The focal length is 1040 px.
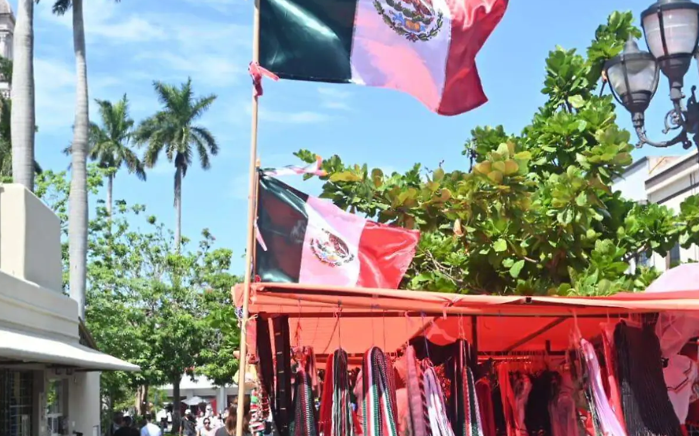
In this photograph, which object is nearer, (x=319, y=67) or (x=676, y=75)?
(x=319, y=67)

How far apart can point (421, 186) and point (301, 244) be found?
3.40 meters

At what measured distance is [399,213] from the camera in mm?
10581

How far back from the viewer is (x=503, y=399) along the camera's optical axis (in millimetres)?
7001

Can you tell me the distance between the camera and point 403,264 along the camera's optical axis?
8350mm

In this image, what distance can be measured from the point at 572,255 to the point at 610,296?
122 inches

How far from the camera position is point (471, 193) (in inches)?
378

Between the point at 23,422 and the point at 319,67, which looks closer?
the point at 319,67

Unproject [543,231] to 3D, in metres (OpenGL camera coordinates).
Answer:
(1.83, -0.13, -9.74)

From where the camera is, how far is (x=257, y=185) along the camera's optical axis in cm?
685

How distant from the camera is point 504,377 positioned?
7096 mm

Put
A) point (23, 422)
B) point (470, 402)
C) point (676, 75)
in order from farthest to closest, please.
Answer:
point (23, 422) → point (676, 75) → point (470, 402)

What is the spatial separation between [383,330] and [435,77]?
86.9 inches

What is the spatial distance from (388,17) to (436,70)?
1.73ft

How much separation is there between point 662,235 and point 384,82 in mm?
4414

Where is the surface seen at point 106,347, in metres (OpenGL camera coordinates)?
(-7.59, -4.04, -32.48)

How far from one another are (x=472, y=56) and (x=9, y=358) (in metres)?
10.5

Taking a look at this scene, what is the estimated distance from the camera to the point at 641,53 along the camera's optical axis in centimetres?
1002

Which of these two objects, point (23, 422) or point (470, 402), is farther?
point (23, 422)

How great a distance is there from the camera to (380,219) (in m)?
10.7

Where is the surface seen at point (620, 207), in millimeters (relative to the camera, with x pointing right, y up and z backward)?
(2690, 108, -10273)

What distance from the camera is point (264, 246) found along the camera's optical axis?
7.33 meters

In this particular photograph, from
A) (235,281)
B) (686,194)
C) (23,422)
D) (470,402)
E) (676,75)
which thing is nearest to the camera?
(470,402)
